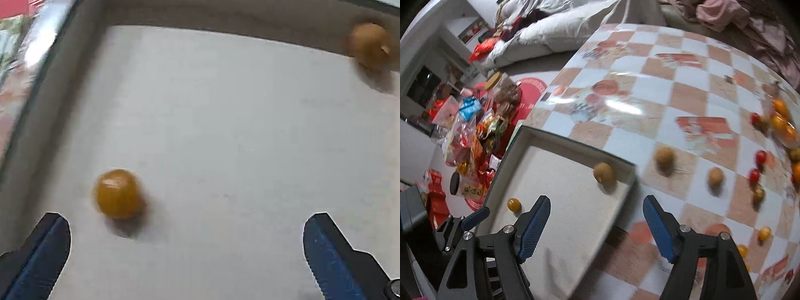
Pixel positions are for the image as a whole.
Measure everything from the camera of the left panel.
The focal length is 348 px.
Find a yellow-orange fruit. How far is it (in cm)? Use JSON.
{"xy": [117, 193], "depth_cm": 15.2}
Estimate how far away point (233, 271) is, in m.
0.152
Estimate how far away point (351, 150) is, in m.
0.172
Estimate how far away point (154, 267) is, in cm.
15.6
